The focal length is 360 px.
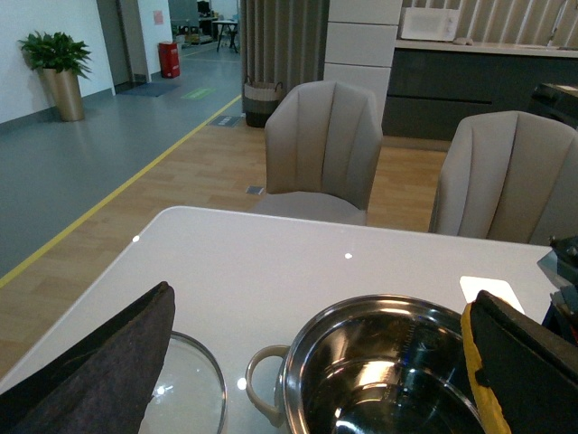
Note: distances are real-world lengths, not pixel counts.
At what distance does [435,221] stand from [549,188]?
0.357 meters

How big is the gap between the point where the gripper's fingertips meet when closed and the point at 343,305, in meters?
0.303

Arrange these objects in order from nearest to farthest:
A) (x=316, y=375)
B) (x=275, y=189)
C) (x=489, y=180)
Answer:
(x=316, y=375) → (x=489, y=180) → (x=275, y=189)

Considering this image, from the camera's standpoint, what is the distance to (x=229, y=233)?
773 millimetres

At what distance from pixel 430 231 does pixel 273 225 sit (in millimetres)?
584

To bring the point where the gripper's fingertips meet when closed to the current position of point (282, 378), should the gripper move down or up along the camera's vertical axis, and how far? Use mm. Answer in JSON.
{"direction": "down", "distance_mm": 121}

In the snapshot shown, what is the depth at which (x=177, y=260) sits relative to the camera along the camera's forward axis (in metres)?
0.691

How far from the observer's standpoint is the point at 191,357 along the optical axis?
1.638ft

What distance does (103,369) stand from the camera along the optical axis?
6.8cm

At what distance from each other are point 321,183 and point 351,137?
0.252 metres

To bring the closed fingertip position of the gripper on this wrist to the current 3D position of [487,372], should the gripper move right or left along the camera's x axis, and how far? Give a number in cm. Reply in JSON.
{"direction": "right", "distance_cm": 4.2}

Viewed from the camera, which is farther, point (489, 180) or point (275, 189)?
point (275, 189)

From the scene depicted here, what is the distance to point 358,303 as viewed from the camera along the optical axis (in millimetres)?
396

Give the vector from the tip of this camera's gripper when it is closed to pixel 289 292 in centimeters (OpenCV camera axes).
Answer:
(-0.7, 10.0, 52.2)

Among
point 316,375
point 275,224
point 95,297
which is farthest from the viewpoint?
point 275,224

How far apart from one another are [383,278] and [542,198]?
2.536 ft

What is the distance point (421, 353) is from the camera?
39.5 cm

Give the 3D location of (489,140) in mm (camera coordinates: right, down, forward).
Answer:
(595, -240, 1058)

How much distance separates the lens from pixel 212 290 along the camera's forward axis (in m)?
0.623

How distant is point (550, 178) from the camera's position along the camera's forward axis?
1.073 metres

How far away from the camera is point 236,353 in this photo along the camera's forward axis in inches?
20.03

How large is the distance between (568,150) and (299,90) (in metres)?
0.910

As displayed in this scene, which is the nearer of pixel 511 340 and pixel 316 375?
pixel 511 340

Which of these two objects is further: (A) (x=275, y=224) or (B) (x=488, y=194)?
(B) (x=488, y=194)

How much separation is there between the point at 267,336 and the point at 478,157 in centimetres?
86.9

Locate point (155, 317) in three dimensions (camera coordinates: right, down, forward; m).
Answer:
(-0.032, 0.023, 0.087)

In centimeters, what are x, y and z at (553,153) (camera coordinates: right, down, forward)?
(77.7, -20.2, 104.8)
